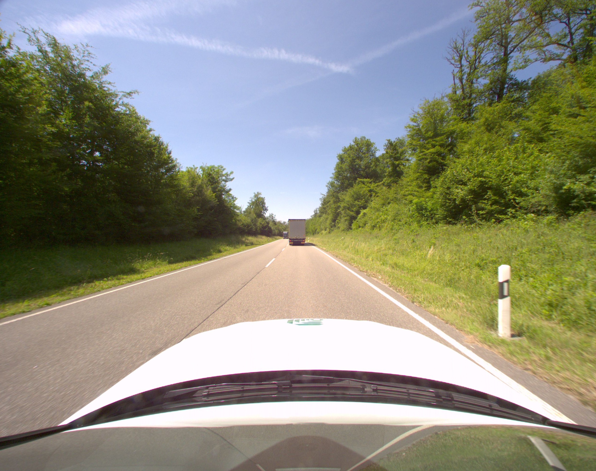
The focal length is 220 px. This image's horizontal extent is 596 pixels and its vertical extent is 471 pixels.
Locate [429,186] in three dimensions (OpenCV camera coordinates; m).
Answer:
(12.83, -4.72, 22.48)

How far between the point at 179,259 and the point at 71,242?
18.9 ft

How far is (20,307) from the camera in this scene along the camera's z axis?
5114 mm

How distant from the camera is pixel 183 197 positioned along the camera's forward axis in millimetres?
24718

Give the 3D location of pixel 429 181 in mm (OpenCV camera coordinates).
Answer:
(12794, -5229, 22469)

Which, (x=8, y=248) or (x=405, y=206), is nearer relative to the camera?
(x=8, y=248)

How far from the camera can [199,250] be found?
21.7 meters

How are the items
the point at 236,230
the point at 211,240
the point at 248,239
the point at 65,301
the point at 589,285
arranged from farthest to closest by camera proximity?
the point at 236,230 → the point at 248,239 → the point at 211,240 → the point at 65,301 → the point at 589,285

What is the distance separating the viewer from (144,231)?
16.8 meters

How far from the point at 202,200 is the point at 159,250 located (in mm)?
12047

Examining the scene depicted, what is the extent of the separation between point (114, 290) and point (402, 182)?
92.0 feet

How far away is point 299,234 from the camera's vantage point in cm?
3255

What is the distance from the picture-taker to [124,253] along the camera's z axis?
521 inches

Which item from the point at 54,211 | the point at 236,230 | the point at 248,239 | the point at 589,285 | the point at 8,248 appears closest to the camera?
the point at 589,285

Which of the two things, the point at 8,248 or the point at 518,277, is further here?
the point at 8,248

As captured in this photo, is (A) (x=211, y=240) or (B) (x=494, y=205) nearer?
(B) (x=494, y=205)

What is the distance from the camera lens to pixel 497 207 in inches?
437

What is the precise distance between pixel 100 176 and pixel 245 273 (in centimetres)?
1028

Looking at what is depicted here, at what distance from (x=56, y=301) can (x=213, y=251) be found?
15814 mm

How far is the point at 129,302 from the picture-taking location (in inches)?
213

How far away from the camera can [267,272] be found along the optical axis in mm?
9472

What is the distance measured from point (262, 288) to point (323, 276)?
2.54m

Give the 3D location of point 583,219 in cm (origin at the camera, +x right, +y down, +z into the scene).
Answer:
(810, -43, 641)
